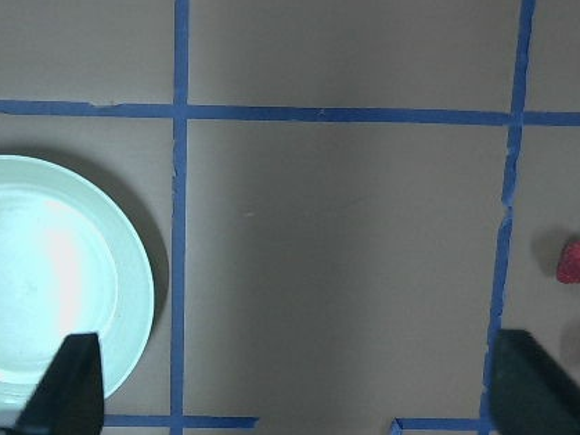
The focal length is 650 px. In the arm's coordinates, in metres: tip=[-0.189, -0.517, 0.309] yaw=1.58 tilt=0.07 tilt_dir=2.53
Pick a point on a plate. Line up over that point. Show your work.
Plate: pixel (11, 286)
Going straight down, the gripper lands at: (257, 181)
Error right in the image ~ -0.179 m
Error up in the image ~ -0.072 m
Image right, in the arm's axes = (cos(yaw), sin(yaw)) = (cos(1.58), sin(1.58)) = (-0.009, 1.000)
Image up, in the arm's axes = (-sin(yaw), cos(yaw)) = (-1.000, -0.009)
Move = error right * image right + error up * image up = -0.179 * (-0.009, 1.000) + (-0.072) * (-1.000, -0.009) = (0.074, -0.178) m
Target = tip + move = (-0.189, -0.517) + (0.074, -0.178) = (-0.115, -0.695) m
Distance to move = sqrt(0.074**2 + (-0.178)**2) = 0.193 m
Lined up to begin with (within 0.02 m)? 0.193 >= 0.02, so no
